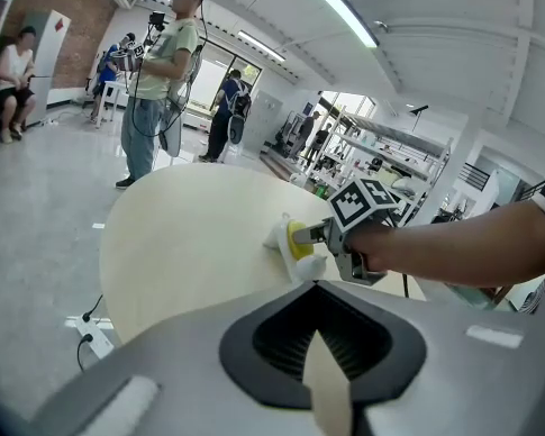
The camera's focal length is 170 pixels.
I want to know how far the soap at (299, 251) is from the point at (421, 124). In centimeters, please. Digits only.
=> 771
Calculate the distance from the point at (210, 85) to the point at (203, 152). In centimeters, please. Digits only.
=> 289
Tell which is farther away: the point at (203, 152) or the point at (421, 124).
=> point at (421, 124)
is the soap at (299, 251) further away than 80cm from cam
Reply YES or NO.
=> NO
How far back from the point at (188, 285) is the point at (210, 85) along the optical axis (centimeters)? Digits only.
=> 412
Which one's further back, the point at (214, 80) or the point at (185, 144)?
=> point at (214, 80)
